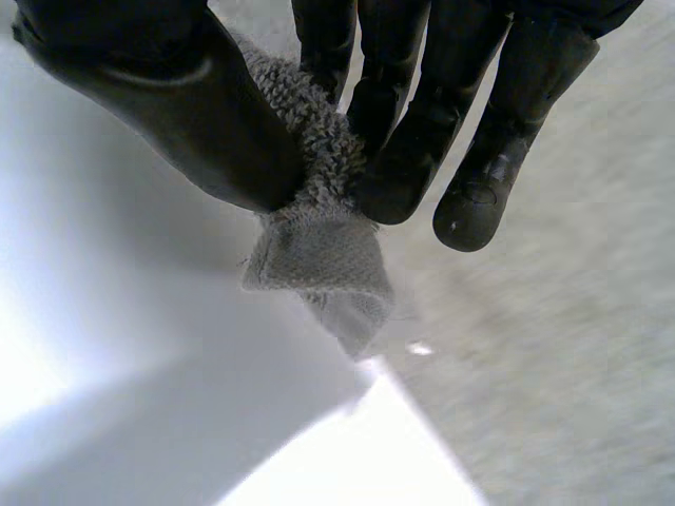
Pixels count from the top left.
Checking: how far is the spot at pixel (268, 370) from my camera right now? I need it in centimetres. Just the number.
41.1
Depth estimate for the spot at pixel (627, 305), please. I need it in centimetres. Just the number.
47.9
Report the depth value at the spot at pixel (633, 129). I need it in centimetres. Just the number.
47.1
